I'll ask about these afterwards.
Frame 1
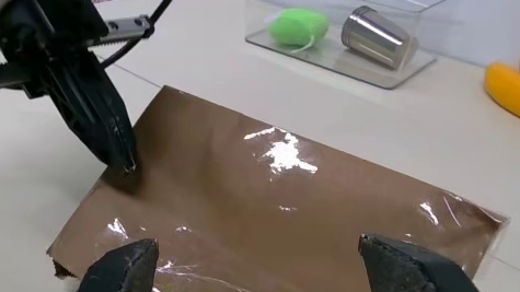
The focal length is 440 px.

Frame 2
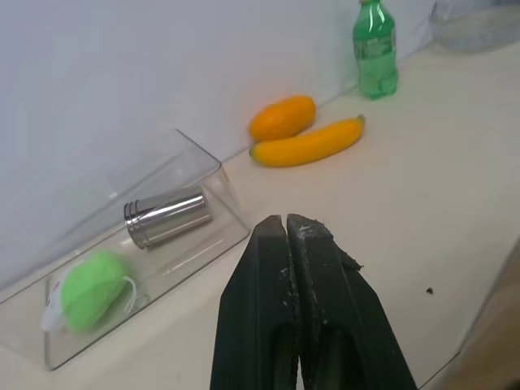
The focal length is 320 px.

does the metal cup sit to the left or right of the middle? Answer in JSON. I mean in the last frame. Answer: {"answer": "left"}
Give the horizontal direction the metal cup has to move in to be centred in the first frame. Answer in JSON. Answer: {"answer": "left"}
